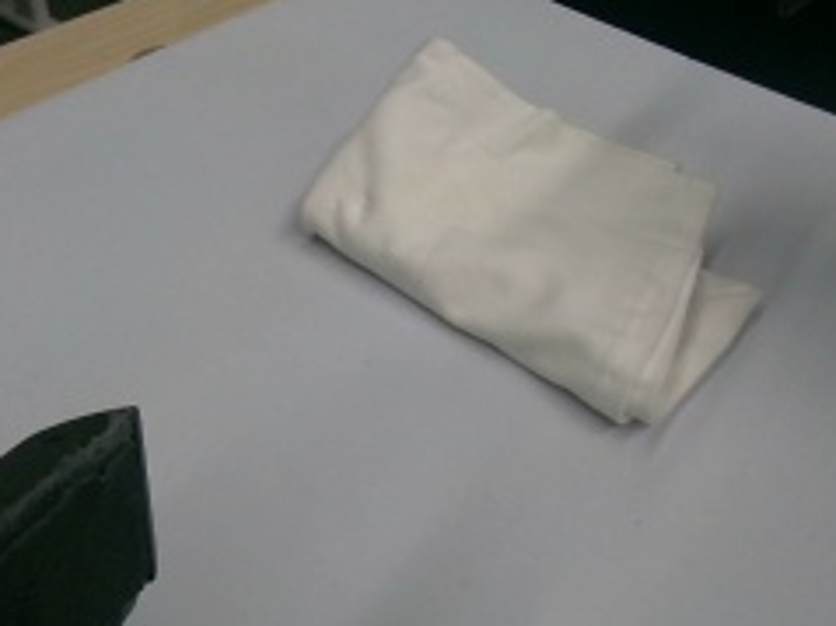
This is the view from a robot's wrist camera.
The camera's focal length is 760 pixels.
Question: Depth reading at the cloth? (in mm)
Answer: Around 347 mm.

